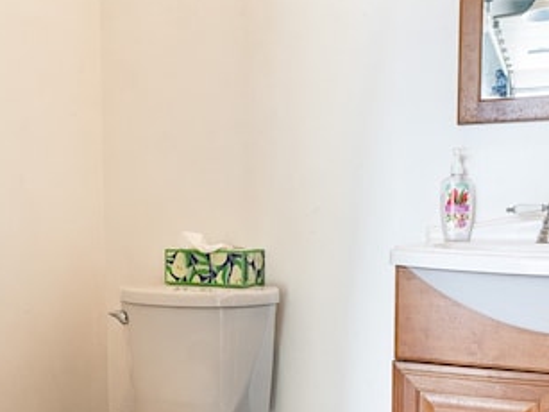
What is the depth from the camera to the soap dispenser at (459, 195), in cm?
142.2
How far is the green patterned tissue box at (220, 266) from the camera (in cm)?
160.4
